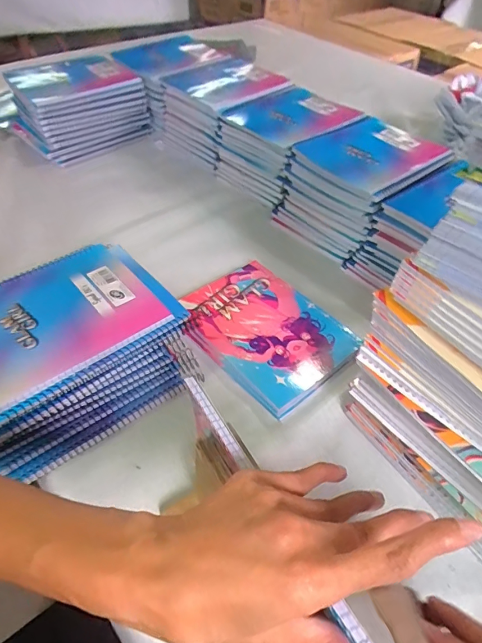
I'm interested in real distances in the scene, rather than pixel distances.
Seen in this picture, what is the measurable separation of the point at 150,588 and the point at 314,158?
1.972 ft

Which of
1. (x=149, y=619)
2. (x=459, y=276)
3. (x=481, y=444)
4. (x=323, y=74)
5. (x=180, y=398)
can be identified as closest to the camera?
(x=149, y=619)

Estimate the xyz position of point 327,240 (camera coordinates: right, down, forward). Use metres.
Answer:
(0.133, -0.125, 0.653)

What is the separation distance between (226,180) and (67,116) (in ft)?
0.974

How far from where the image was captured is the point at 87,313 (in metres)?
0.417

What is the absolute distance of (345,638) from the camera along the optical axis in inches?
8.25

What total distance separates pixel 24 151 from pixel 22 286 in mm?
464

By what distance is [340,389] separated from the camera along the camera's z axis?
1.580ft

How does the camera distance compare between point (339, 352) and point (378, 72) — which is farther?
point (378, 72)

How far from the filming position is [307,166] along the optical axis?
2.106 feet

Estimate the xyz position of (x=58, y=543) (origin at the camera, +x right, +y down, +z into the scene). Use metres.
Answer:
(-0.094, 0.114, 0.219)

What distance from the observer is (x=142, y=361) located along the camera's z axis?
439mm

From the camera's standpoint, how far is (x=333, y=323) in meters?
0.538

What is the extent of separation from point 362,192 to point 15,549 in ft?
1.774

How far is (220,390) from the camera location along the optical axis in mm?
476

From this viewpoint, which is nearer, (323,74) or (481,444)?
(481,444)

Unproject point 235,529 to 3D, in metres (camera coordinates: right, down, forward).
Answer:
(-0.003, 0.101, 0.206)

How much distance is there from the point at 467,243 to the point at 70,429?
378 mm

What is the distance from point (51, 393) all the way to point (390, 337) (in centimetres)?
29.2

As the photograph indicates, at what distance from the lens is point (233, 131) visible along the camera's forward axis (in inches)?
28.94

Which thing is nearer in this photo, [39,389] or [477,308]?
[477,308]

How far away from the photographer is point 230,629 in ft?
0.632

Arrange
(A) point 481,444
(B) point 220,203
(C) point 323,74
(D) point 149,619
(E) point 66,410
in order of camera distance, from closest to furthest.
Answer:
(D) point 149,619 < (A) point 481,444 < (E) point 66,410 < (B) point 220,203 < (C) point 323,74
